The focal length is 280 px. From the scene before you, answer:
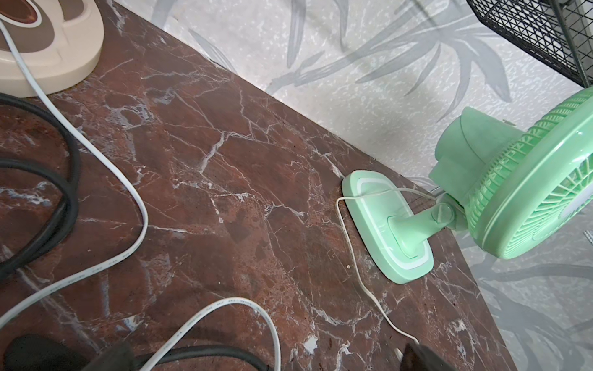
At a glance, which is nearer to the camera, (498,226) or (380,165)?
(498,226)

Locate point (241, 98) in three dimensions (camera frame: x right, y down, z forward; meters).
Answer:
(-0.086, -0.122, 0.426)

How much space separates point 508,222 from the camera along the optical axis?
332mm

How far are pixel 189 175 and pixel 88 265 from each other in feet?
0.41

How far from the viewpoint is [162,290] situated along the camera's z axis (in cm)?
20.9

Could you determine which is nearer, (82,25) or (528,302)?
(82,25)

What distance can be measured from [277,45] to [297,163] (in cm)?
18.6

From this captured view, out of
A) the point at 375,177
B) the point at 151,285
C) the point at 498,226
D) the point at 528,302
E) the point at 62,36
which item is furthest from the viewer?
the point at 528,302

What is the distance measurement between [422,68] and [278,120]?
0.30m

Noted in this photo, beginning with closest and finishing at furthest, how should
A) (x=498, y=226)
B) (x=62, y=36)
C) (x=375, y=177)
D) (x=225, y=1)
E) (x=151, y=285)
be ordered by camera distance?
(x=151, y=285) → (x=62, y=36) → (x=498, y=226) → (x=225, y=1) → (x=375, y=177)

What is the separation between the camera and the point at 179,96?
337 millimetres

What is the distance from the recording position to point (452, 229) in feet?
1.50

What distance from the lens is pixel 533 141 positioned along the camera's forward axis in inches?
12.55

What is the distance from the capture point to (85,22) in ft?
0.88

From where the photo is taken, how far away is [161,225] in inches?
9.28

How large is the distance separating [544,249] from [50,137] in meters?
0.90

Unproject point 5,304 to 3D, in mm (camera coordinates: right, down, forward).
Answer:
(-171, 65, 144)

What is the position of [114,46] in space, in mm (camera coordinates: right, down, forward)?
(-206, -146, 305)

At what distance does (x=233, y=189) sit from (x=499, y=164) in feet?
0.98

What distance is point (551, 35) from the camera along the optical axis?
304 millimetres

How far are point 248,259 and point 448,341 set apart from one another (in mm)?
382

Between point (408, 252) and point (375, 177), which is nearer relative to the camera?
point (408, 252)

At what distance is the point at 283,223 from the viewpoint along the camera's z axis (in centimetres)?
34.8
